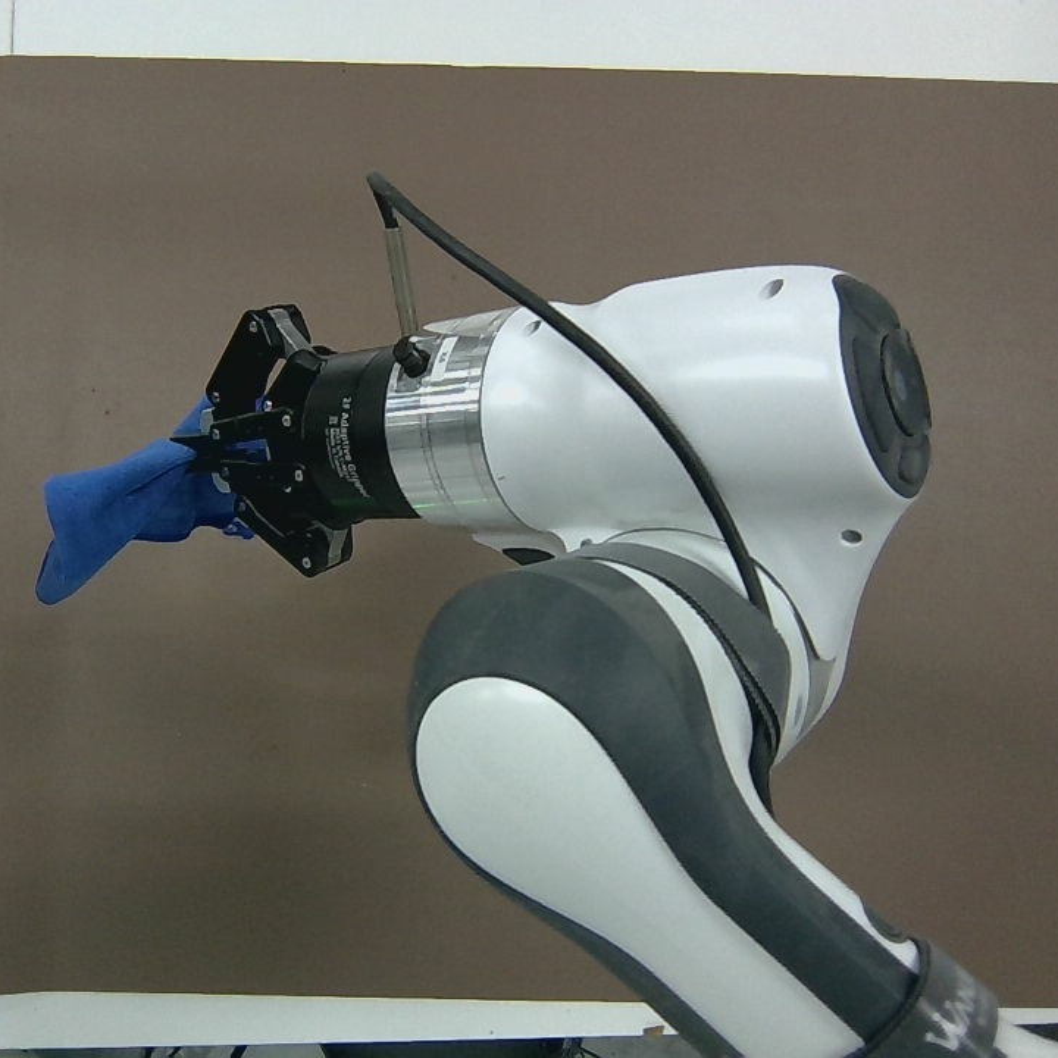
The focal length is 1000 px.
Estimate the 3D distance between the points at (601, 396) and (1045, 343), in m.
0.733
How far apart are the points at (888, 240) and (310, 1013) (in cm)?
82.0
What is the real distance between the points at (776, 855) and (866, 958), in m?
0.031
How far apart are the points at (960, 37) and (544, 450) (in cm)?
80.3
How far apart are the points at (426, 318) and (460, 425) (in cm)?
52.9
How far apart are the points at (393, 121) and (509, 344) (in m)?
0.606
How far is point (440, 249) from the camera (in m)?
0.877
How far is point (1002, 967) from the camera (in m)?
0.819
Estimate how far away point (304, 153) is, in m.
0.881
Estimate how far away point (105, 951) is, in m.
0.817
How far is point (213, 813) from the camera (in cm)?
83.7
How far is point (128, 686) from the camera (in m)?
0.842
